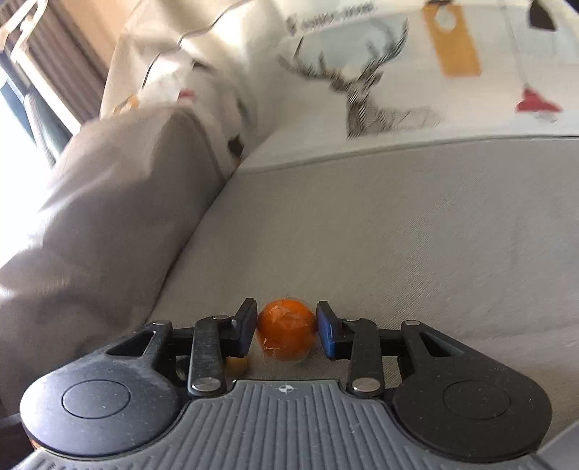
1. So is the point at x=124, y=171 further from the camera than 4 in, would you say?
yes
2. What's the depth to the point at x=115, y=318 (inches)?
7.7 in
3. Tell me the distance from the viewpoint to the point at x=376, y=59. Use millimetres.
297 mm
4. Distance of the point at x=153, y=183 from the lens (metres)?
0.228 m
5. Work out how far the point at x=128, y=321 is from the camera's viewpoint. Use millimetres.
207 mm
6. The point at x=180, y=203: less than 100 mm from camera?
no
